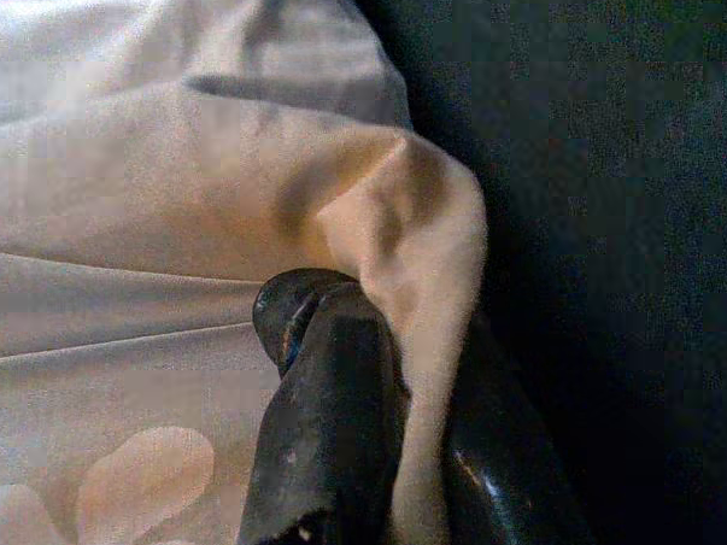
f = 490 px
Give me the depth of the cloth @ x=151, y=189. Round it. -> 0.10 meters
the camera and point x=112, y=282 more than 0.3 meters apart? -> Nope
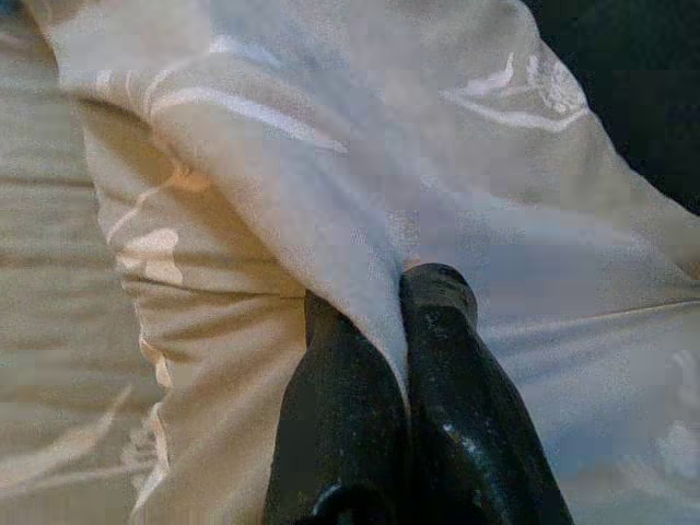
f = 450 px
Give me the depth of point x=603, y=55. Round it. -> 0.38 meters
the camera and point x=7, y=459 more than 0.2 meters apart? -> Nope
